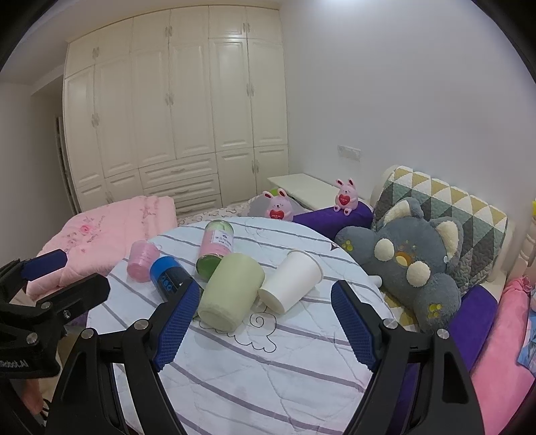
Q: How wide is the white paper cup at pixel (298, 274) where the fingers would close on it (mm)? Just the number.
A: 57
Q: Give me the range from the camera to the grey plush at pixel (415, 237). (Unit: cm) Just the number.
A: 61.5
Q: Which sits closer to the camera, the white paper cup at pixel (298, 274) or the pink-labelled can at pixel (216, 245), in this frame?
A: white paper cup
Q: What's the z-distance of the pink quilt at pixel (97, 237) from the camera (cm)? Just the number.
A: 85.4
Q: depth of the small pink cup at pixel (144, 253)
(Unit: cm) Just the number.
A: 36.6
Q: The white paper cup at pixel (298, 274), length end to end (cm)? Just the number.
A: 10.1
